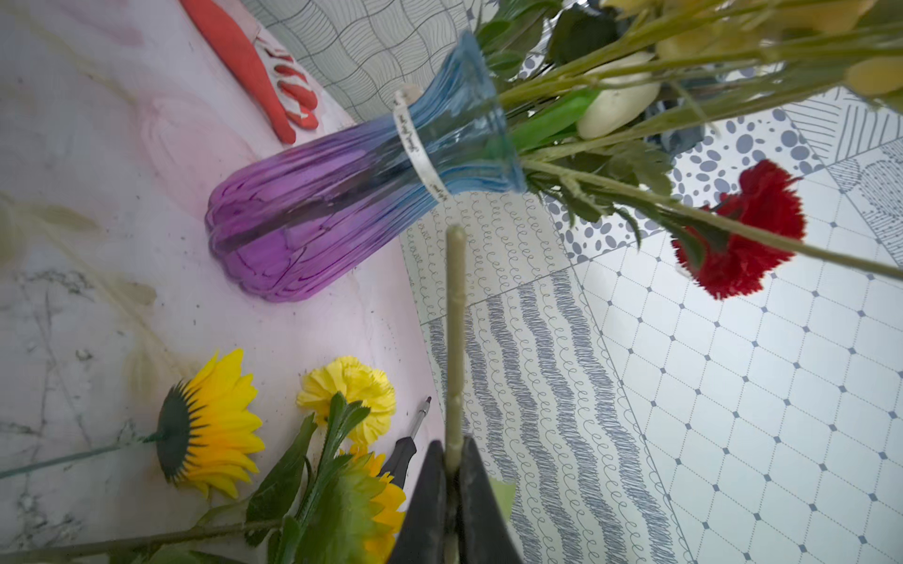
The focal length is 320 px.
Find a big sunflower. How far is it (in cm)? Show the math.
Pixel: (208, 426)
Edge pixels: (198, 372), (218, 488)
Size in pixels = sqrt((218 - 198)**2 + (488 - 372)**2) = 118 px
True size ~ 5.7 cm
Distance from the camera = focal length * true size / size in pixels = 320 * 5.7 / 118 = 15.5 cm
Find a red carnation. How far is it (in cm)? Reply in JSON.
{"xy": [766, 206], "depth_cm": 16.7}
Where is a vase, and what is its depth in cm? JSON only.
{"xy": [305, 212], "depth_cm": 21.2}
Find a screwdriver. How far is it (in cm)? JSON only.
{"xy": [396, 465], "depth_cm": 31.3}
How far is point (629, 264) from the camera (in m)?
0.472
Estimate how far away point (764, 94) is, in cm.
15.1
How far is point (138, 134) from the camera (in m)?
0.211
